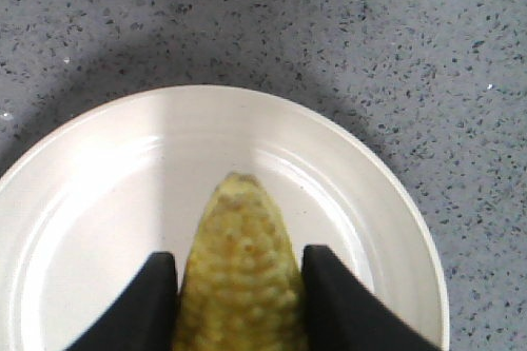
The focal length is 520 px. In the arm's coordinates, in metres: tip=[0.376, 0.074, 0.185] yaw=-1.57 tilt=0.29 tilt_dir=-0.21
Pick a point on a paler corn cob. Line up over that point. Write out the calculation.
Paler corn cob: at (240, 313)
Where the gripper would land: (240, 278)
Error right in the image ≈ -0.001 m
Error up in the image ≈ 0.002 m
Image right, in the arm's axes = (cos(yaw), sin(yaw)) = (cos(-1.57), sin(-1.57)) = (0.001, -1.000)
Image up, in the arm's axes = (-sin(yaw), cos(yaw)) = (1.000, 0.001)
Move = error right · image right + error up · image up = -0.001 · (0.001, -1.000) + 0.002 · (1.000, 0.001) = (0.002, 0.001) m
Goal = tip + move = (0.376, 0.074) + (0.002, 0.001) = (0.378, 0.075) m
Length of the move = √(0.002² + 0.001²) = 0.002 m
Lined up to begin with (within 0.02 m)? 0.002 < 0.02, so yes
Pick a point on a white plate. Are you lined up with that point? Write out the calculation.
White plate: at (60, 228)
Where the gripper would land: (240, 278)
Error right in the image ≈ -0.065 m
Error up in the image ≈ -0.013 m, ignoring height (the point only appears above the landing spot because of the viewpoint)
Image right, in the arm's axes = (cos(yaw), sin(yaw)) = (cos(-1.57), sin(-1.57)) = (0.001, -1.000)
Image up, in the arm's axes = (-sin(yaw), cos(yaw)) = (1.000, 0.001)
Move = error right · image right + error up · image up = -0.065 · (0.001, -1.000) + (-0.013) · (1.000, 0.001) = (-0.013, 0.065) m
Goal = tip + move = (0.376, 0.074) + (-0.013, 0.065) = (0.363, 0.139) m
Length of the move = √((-0.013)² + 0.065²) = 0.066 m
Lined up (within 0.02 m)? 0.066 ≥ 0.02, so no
